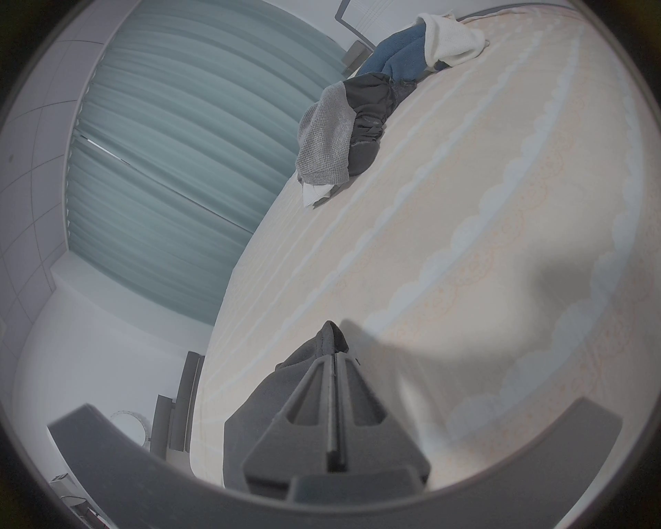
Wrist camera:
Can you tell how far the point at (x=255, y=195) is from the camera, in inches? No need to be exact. about 53 inches
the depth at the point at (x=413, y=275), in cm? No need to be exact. about 11 centimetres
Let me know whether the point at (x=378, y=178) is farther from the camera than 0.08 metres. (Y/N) Y
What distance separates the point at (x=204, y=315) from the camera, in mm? about 2037 millimetres
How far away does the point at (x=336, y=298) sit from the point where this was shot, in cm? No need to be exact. about 16 centimetres
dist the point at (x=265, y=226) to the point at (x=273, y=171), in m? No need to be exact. about 0.72 metres
